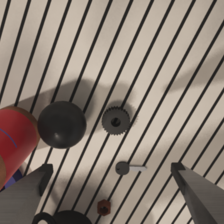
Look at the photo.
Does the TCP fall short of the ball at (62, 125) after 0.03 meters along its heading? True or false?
true

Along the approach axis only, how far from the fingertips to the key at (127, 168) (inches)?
4.5 inches

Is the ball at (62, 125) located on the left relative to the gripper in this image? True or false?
true

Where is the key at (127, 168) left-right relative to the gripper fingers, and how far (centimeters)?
right by 2.3 centimeters

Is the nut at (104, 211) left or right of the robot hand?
left

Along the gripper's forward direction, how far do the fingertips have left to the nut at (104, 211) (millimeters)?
115 millimeters

